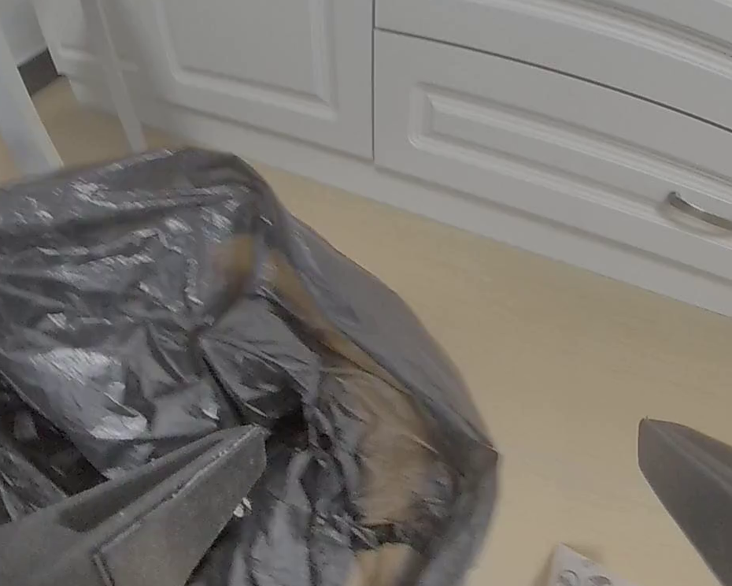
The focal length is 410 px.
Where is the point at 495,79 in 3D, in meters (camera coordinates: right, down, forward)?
(0.121, -0.204, 0.343)

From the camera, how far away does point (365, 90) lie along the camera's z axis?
42.8cm

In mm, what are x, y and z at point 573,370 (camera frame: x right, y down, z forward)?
(232, 95, 427)

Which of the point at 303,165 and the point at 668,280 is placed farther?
the point at 303,165

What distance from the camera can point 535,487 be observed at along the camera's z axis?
365 mm

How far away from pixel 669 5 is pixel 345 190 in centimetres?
46.9

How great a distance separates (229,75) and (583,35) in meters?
0.456

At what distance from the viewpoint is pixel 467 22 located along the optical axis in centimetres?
31.0

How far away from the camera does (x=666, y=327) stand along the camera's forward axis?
1.444 feet

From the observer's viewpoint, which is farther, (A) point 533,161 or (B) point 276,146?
(B) point 276,146

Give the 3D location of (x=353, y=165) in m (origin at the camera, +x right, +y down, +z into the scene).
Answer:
(-0.019, -0.172, 0.542)

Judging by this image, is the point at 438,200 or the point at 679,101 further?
the point at 438,200

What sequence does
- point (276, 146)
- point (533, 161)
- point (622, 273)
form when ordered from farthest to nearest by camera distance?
1. point (276, 146)
2. point (622, 273)
3. point (533, 161)

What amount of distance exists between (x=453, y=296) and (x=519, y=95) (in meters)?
0.248

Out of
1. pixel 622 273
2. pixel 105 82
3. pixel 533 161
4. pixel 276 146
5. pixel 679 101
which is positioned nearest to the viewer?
pixel 679 101

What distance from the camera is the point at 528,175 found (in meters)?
0.414

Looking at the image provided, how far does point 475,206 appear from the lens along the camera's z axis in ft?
1.631

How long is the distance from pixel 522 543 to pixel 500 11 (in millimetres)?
485

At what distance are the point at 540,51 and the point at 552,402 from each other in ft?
1.174

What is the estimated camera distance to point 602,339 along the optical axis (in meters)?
0.442

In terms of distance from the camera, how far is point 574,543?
13.02 inches

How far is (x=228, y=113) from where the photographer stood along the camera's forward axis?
0.567 metres
